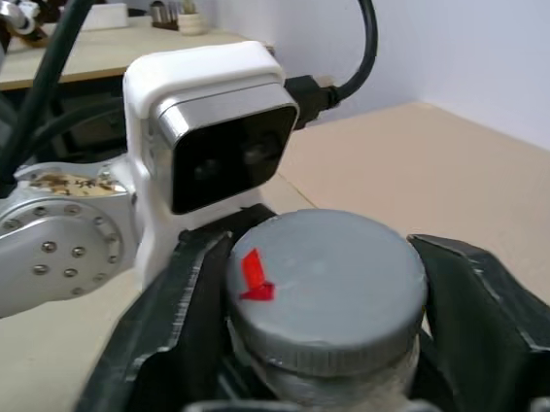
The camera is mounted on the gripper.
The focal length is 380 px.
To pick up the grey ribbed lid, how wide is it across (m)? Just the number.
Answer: 0.042
